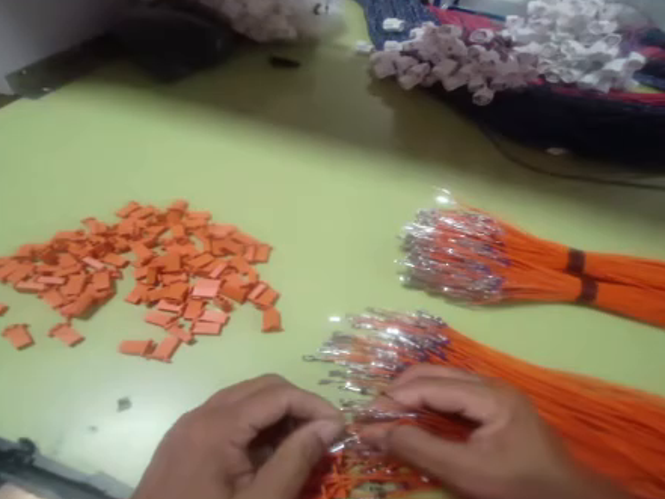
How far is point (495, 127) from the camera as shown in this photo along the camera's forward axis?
1.815 ft

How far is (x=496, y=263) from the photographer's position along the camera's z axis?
0.379 meters

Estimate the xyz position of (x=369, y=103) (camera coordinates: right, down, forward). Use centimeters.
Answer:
(4.7, -24.8, 58.8)

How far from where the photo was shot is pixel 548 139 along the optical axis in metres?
0.546

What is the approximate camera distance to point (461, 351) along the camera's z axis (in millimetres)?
350

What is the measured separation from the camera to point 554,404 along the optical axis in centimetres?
33.1

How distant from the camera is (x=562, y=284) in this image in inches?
15.16

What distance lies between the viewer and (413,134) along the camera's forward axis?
0.555 m

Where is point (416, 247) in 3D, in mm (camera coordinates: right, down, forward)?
(69, -4, 391)

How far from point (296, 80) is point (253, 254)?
14.61 inches

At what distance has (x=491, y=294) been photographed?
376 millimetres

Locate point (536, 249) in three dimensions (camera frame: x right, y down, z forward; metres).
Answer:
(0.179, -0.001, 0.415)

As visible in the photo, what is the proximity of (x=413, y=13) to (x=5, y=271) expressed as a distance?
2.338 ft

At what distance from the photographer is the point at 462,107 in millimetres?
573
